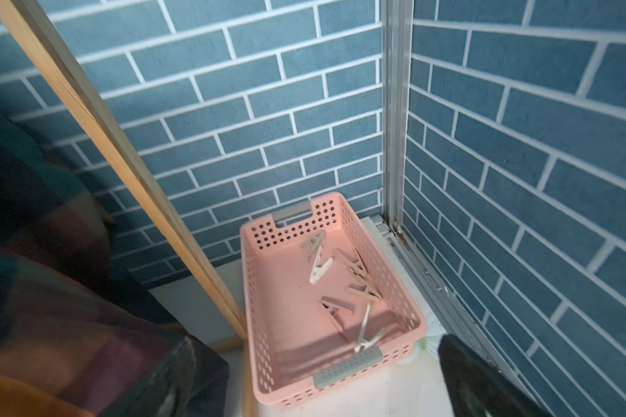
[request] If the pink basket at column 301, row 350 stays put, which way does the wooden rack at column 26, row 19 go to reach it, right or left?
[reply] right
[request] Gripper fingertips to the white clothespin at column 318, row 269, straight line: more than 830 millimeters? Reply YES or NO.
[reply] NO
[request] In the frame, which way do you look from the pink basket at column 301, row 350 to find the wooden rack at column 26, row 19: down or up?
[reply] up
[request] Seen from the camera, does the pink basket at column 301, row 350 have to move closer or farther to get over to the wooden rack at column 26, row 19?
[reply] closer
